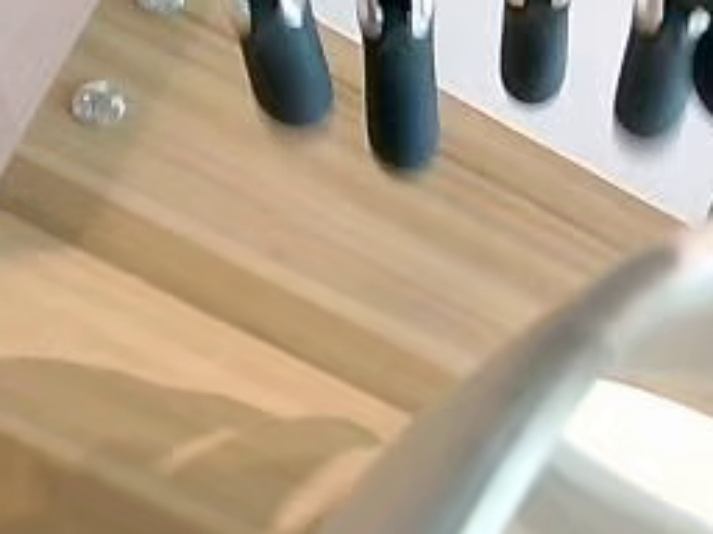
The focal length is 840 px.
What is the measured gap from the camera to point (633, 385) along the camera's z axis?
17.8cm

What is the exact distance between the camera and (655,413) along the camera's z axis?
0.591 ft

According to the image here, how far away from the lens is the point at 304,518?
112mm

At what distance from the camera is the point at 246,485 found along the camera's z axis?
0.109m

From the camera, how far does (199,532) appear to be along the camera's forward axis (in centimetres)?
9.3

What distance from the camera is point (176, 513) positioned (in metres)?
0.092

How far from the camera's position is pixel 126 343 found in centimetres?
12.7
